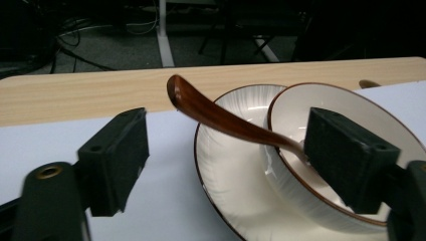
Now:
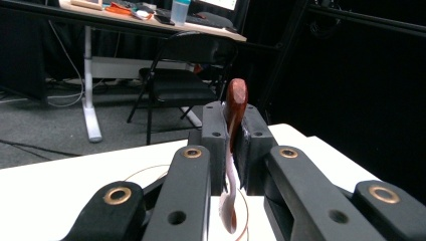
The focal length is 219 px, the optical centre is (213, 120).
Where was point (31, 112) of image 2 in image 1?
[114, 39]
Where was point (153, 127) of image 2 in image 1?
[226, 59]
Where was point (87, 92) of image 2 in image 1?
[161, 19]
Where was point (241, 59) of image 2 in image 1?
out of view
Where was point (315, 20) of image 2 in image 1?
out of view
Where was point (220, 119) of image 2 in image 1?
moved
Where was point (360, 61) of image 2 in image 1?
out of view
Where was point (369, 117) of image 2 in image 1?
out of view
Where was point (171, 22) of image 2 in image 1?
out of view
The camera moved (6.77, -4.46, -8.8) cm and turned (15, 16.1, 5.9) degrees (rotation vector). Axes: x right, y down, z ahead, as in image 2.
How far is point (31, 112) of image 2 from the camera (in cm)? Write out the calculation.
In image 1: (114, 39)
Lens distortion: small
Corrected for the turn = (114, 39) rotated by (-15, -16.1, -5.9) degrees = (29, 106)
Shift in y = 106 - 112 = -6 px, too small to triangulate
Estimated depth: about 141.5 cm
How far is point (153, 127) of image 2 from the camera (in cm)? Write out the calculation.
In image 1: (226, 59)
Lens distortion: small
Corrected for the turn = (226, 59) rotated by (-15, -16.1, -5.9) degrees = (161, 120)
Shift in x = 161 - 153 = 8 px, too small to triangulate
Estimated depth: about 159.0 cm
